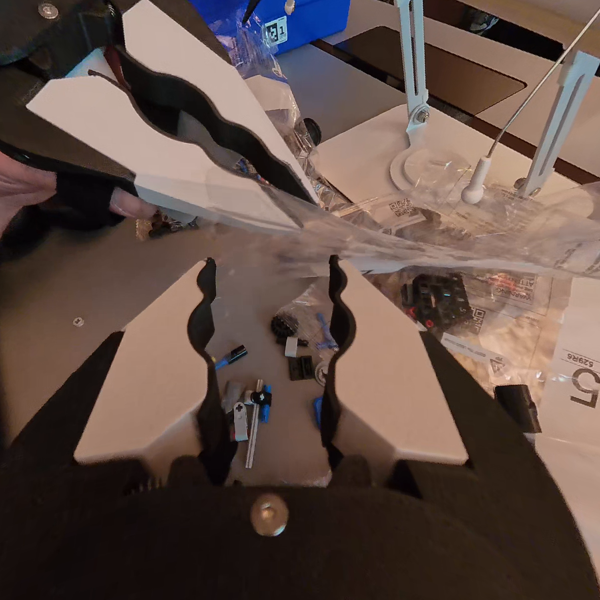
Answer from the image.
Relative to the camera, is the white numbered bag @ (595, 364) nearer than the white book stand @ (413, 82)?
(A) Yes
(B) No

(A) Yes

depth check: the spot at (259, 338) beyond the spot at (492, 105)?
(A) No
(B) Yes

(A) No

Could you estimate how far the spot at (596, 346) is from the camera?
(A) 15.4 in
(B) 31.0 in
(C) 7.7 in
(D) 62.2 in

(C) 7.7 in

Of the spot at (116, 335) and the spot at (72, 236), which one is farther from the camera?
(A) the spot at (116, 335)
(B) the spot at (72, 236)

(B) the spot at (72, 236)

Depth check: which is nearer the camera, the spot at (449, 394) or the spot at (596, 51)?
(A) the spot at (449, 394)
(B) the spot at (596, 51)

(A) the spot at (449, 394)

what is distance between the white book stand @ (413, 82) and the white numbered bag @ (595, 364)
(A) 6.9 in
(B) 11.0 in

(B) 11.0 in

